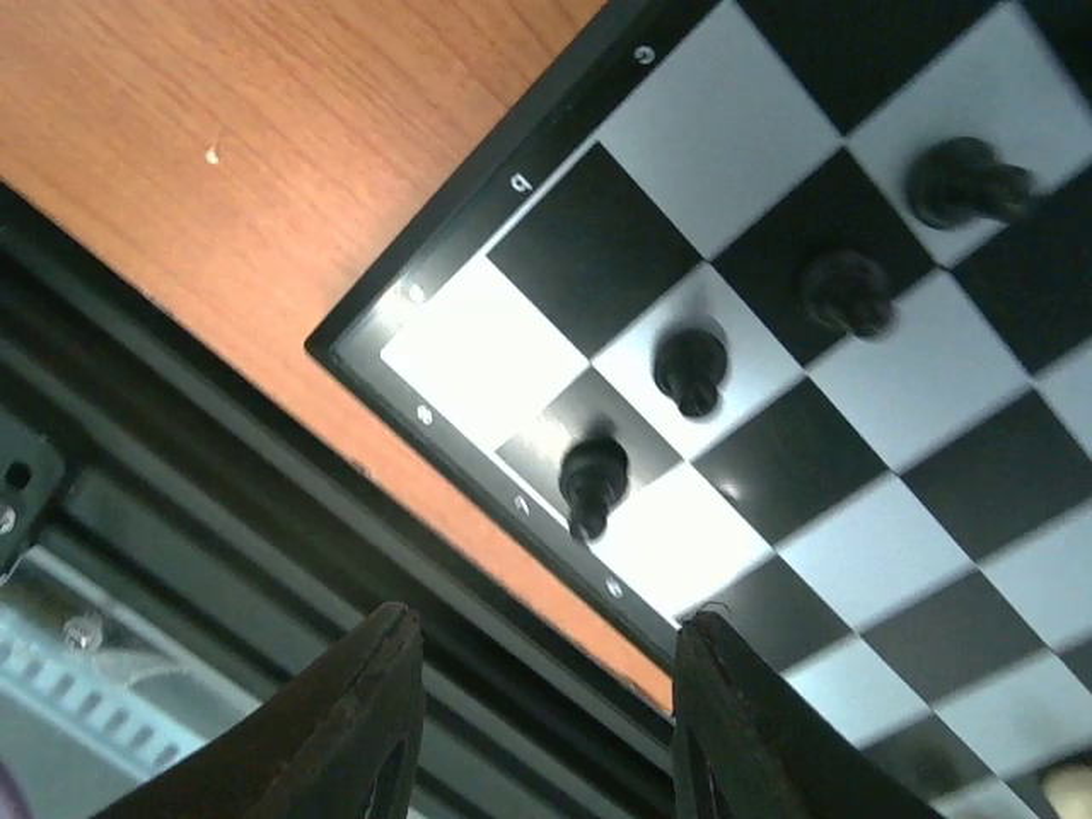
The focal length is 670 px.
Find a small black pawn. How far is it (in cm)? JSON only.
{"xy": [961, 183], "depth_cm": 11.2}
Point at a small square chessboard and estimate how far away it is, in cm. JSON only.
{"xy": [744, 299], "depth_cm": 13.3}
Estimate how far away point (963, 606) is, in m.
0.16
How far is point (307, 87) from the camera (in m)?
0.14
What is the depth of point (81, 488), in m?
0.20
